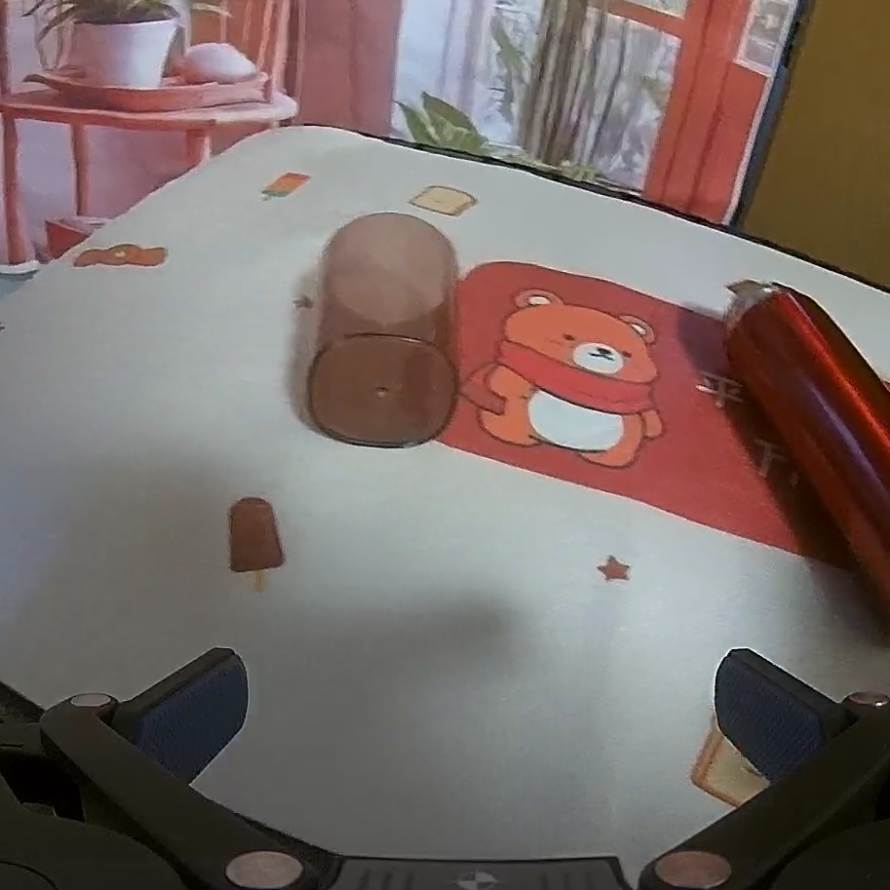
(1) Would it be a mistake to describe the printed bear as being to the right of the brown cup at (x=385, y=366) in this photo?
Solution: no
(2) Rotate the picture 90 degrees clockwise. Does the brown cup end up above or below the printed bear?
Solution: above
